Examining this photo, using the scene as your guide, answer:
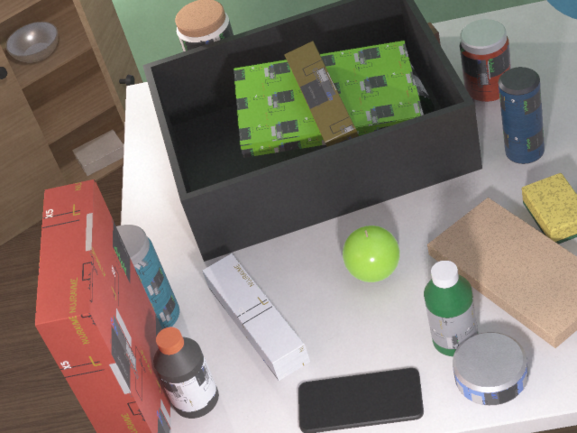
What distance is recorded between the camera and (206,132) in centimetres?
180.2

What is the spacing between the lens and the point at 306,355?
146.4cm

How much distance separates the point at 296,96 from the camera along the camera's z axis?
165.1 cm

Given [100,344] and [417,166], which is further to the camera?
[417,166]

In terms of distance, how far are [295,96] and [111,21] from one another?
90.5 cm

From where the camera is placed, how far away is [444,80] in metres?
1.65

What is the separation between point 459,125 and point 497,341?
317mm

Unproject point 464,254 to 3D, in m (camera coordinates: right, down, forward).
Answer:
(0.222, 0.048, 1.513)

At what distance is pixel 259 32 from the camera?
5.742 feet

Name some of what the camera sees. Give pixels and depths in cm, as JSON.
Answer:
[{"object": "box", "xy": [321, 95], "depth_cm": 160.8}, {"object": "phone", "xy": [360, 400], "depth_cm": 141.3}]

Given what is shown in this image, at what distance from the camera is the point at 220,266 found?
156.3 cm

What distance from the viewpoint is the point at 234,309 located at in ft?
4.95

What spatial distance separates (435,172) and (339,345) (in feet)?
0.96

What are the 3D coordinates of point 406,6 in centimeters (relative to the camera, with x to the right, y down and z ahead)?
(17.1, -30.4, 174.4)

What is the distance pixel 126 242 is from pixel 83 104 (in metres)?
1.48

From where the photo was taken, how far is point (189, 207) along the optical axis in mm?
1552

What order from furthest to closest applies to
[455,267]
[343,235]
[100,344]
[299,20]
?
[299,20] → [343,235] → [455,267] → [100,344]

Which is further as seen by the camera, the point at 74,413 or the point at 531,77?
the point at 74,413
